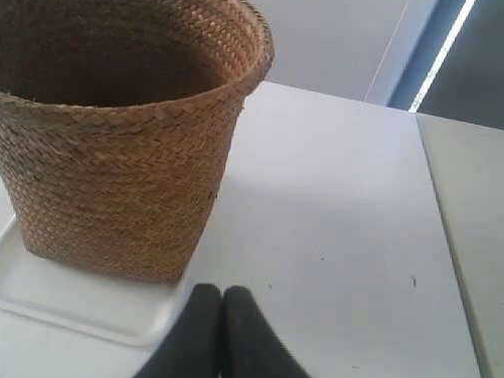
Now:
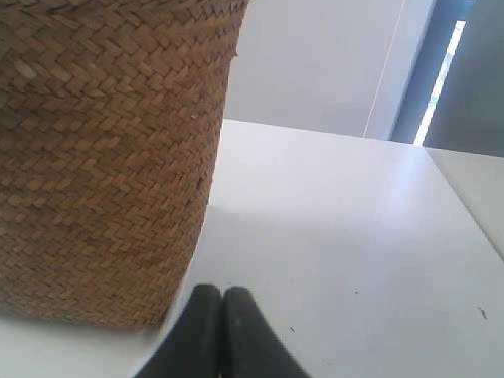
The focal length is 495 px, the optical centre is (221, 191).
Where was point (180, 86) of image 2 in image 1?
[199, 152]
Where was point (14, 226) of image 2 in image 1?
[86, 228]
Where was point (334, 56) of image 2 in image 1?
[354, 3]
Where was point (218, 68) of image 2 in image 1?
[227, 130]
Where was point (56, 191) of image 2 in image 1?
[114, 212]
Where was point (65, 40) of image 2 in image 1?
[126, 144]
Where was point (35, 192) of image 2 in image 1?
[101, 212]
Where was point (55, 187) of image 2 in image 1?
[114, 210]
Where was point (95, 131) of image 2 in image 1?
[141, 182]
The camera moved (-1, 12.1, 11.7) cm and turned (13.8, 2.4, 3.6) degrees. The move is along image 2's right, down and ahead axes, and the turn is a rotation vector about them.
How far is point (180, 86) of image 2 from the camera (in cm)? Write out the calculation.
Same point in image 1: (199, 152)
Lens distortion: small
Corrected for the turn = (199, 152) rotated by (-13.8, -2.4, -3.6) degrees = (179, 274)
Parallax in y = 274 - 86 = 188 px
Pixels from centre = 274 - 191 = 83 px
Depth = (focal length * move down - pixels from centre * move ahead) / parallax = (495 * 12.1 - 83 * 11.7) / 188 = (5989.5 - 971.1) / 188 = 5018.4 / 188 = 26.7 cm
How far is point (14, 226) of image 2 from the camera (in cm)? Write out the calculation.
Same point in image 1: (86, 228)
Lens distortion: small
Corrected for the turn = (86, 228) rotated by (-13.8, -2.4, -3.6) degrees = (62, 364)
Parallax in y = 364 - 226 = 138 px
Pixels from centre = 364 - 191 = 173 px
Depth = (focal length * move down - pixels from centre * move ahead) / parallax = (495 * 12.1 - 173 * 11.7) / 138 = (5989.5 - 2024.1) / 138 = 3965.4 / 138 = 28.7 cm
